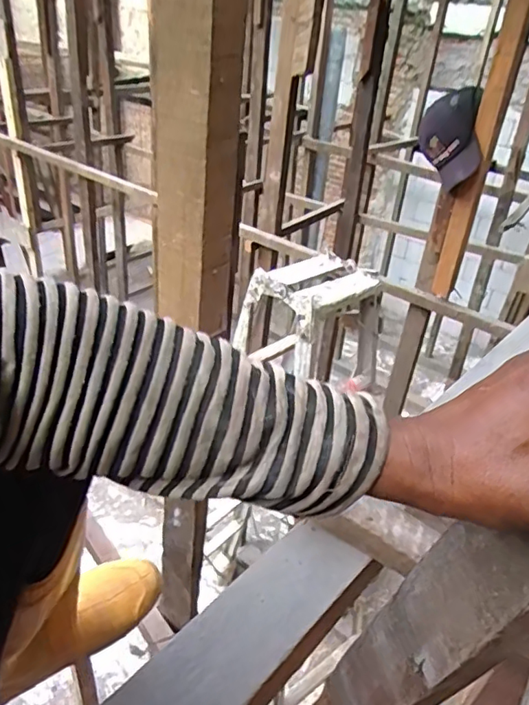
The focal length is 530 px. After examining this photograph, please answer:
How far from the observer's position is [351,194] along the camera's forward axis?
2.36 meters

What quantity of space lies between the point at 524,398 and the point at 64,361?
20.7 centimetres

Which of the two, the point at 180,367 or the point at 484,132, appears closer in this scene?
the point at 180,367

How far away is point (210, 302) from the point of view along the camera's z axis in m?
0.57

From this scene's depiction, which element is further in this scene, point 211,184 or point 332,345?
point 332,345

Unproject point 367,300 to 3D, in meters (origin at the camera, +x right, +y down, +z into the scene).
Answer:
(0.265, -0.134, 1.358)

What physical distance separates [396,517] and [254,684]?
0.28m

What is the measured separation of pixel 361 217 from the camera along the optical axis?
2531 mm

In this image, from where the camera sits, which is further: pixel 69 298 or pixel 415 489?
pixel 415 489

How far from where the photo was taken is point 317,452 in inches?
9.34

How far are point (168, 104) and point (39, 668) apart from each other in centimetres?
60.6

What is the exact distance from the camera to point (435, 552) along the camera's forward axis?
0.37 m

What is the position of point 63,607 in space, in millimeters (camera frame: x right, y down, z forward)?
(-210, 267, 550)

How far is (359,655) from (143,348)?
0.40 metres

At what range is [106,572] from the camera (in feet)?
2.31

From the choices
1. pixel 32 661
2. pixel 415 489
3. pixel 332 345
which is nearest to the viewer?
pixel 415 489

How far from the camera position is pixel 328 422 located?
0.24 metres

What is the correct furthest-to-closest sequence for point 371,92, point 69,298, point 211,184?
point 371,92, point 211,184, point 69,298

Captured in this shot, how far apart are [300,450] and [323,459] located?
11mm

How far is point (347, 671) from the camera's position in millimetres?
505

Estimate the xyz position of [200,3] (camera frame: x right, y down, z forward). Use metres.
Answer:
(-0.052, -0.286, 0.430)

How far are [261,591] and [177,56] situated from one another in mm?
613

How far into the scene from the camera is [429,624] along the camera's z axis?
1.243ft
